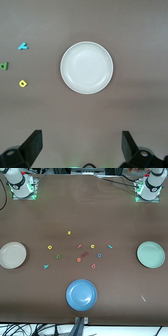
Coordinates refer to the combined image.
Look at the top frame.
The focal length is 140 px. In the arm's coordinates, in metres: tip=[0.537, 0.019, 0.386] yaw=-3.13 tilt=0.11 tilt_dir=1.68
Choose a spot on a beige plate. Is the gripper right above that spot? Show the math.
Beige plate: at (86, 67)
Spot straight below the gripper: (87, 78)
Offset right in the picture ≈ -0.002 m
Offset up in the picture ≈ 0.041 m
Picture right, in the arm's axes = (cos(yaw), sin(yaw)) = (cos(-3.13), sin(-3.13)) = (-1.000, -0.012)
Picture up, in the arm's axes = (-sin(yaw), cos(yaw)) = (0.012, -1.000)
Move = offset right * picture right + offset up * picture up = -0.002 * (-1.000, -0.012) + 0.041 * (0.012, -1.000) = (0.002, -0.041) m
Target = tip + move = (0.537, 0.019) + (0.002, -0.041) = (0.539, -0.022) m
Length of the move = sqrt(0.002^2 + (-0.041)^2) = 0.041 m
Lined up (within 0.02 m)? 0.041 >= 0.02, so no
